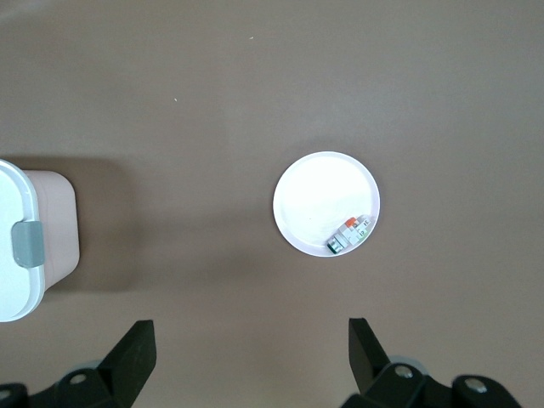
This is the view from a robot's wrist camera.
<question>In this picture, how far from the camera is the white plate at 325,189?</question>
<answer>Estimated at 57.9 centimeters.</answer>
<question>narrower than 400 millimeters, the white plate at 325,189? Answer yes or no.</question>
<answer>yes</answer>
